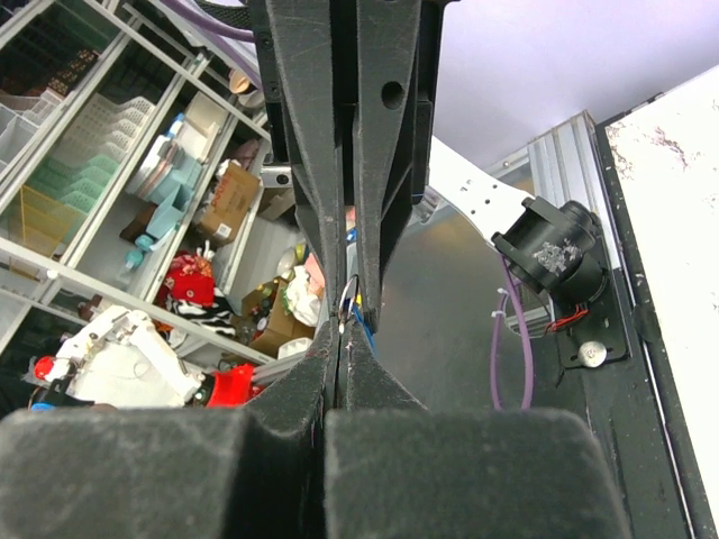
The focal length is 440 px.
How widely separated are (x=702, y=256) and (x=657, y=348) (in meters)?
0.105

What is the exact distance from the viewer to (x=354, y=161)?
154 mm

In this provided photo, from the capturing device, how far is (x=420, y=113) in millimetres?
180

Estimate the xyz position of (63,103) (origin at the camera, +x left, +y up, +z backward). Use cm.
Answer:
(130.0, 73.1, -189.3)

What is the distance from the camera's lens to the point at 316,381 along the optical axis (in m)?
0.092

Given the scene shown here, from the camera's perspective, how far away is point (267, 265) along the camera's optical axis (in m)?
2.757

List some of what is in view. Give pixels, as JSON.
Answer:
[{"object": "keyring", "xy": [346, 299]}]

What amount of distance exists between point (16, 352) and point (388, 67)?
247.5 centimetres

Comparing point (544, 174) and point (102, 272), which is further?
point (102, 272)

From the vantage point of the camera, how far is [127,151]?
2.089 metres

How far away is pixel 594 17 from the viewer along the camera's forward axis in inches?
21.39

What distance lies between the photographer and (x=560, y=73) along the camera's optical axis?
0.609m

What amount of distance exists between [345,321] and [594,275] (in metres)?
0.427

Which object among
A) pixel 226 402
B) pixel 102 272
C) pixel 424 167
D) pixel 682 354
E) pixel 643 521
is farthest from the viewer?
pixel 102 272

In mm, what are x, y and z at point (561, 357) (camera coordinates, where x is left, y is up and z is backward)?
(-225, -97, -498)

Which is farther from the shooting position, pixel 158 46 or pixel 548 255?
pixel 158 46

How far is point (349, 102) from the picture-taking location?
0.501 feet

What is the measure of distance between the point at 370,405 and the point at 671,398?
44.6 cm
